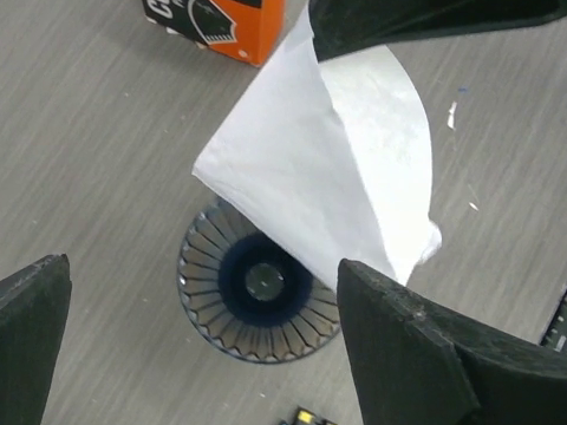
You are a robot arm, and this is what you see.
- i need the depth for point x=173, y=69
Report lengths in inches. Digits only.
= 20.0
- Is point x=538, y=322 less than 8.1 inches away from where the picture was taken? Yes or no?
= no
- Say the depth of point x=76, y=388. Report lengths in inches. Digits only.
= 16.9
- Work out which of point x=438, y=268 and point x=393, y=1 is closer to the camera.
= point x=393, y=1
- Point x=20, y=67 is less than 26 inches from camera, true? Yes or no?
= yes
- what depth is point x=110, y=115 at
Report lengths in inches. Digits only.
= 19.3
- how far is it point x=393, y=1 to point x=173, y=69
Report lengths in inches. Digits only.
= 15.1
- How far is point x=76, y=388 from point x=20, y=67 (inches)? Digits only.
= 12.9
